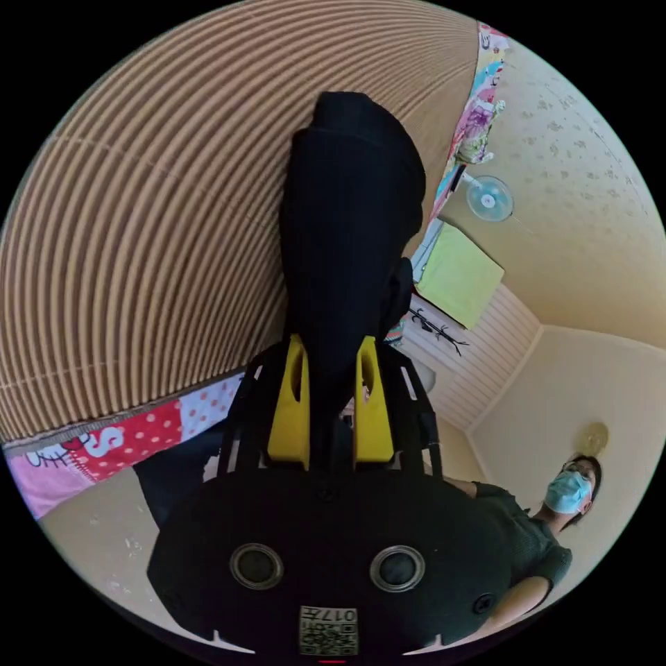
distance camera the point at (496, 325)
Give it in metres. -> 2.12 meters
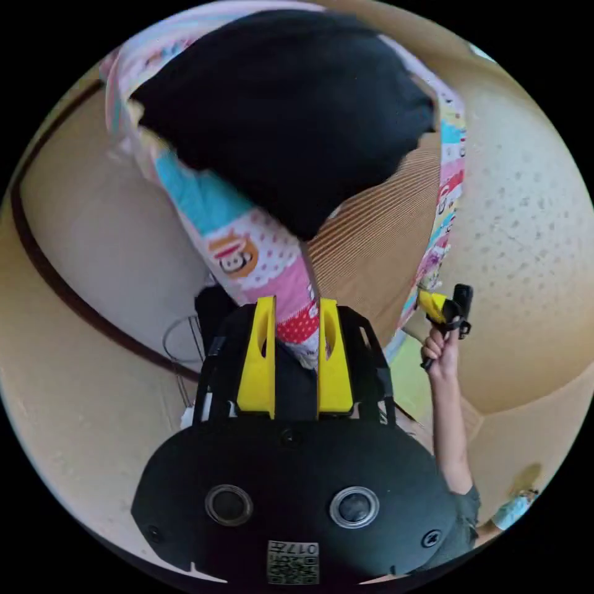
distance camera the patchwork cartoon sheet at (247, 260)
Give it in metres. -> 0.25 meters
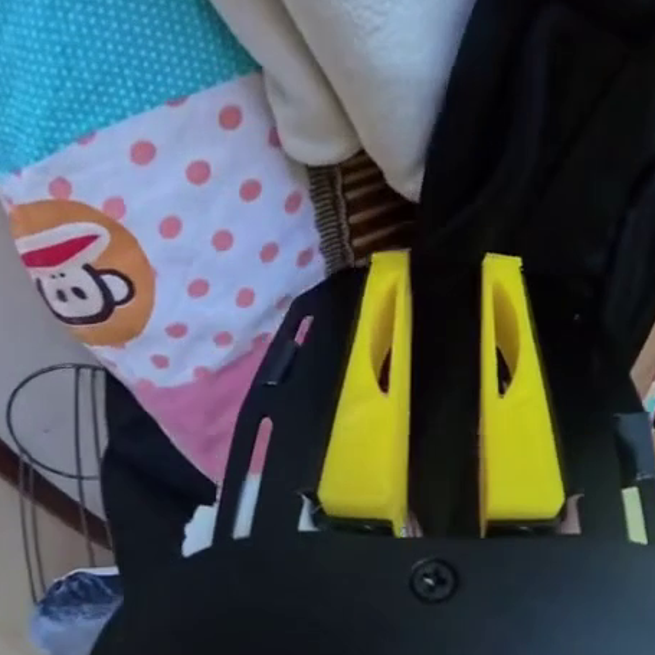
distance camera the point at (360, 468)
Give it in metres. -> 0.07 meters
